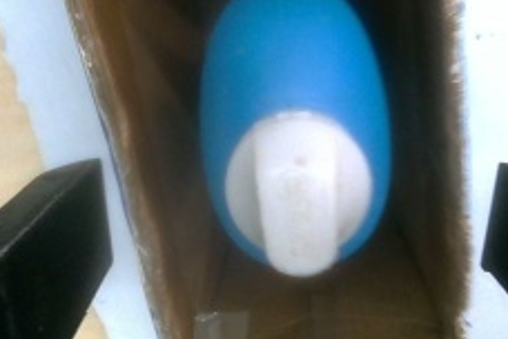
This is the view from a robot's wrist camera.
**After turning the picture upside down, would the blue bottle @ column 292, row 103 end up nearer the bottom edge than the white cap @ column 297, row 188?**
yes

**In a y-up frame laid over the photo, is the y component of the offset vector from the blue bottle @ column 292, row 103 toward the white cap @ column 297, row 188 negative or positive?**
negative

